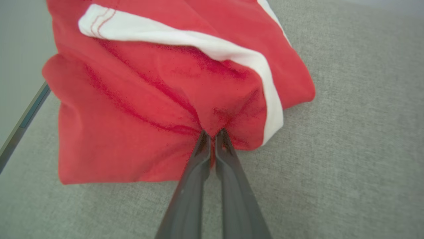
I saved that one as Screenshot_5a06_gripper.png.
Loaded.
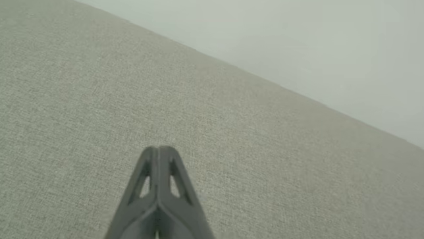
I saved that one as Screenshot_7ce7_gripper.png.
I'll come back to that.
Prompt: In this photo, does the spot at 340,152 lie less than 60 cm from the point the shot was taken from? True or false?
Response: true

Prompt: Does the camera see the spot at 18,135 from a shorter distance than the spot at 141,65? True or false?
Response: true

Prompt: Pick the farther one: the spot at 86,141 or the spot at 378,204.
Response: spot at 378,204

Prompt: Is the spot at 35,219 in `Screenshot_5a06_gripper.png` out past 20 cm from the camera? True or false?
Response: false

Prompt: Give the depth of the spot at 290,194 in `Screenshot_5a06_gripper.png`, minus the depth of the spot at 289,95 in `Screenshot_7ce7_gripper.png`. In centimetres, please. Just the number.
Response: -37.8

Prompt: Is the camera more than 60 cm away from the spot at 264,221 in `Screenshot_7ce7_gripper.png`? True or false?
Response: false

